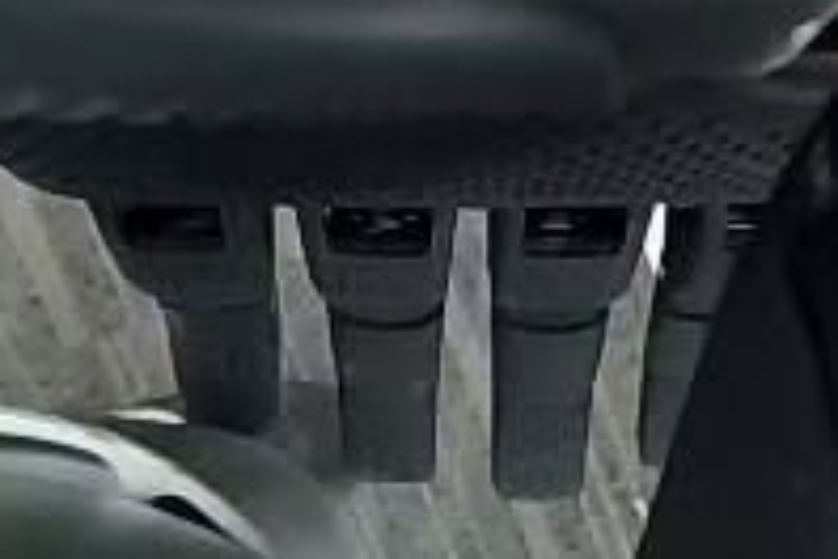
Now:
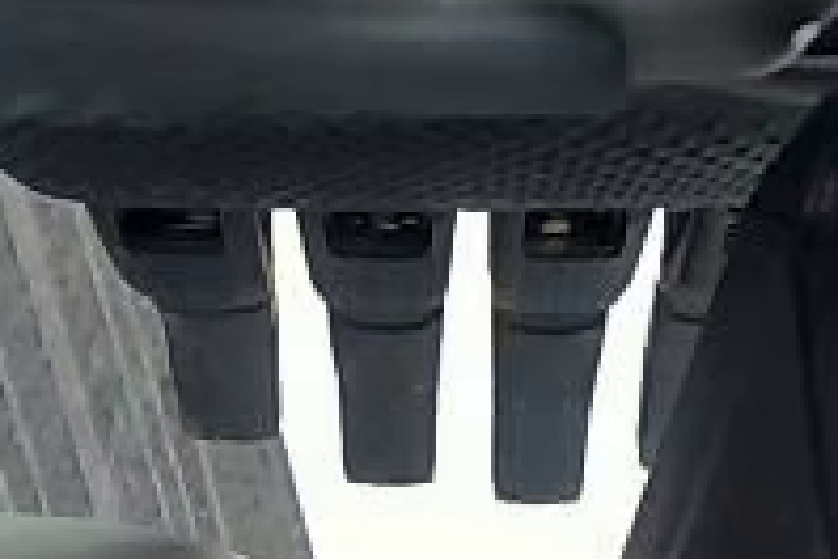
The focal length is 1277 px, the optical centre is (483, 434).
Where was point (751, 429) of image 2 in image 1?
on the gripper
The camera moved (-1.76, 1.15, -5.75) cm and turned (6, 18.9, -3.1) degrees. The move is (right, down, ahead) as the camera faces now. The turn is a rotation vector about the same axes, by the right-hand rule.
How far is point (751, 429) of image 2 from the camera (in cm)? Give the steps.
Match in image 1: it moves with the camera, so can't triangulate
Depth by eye: about 6.4 cm
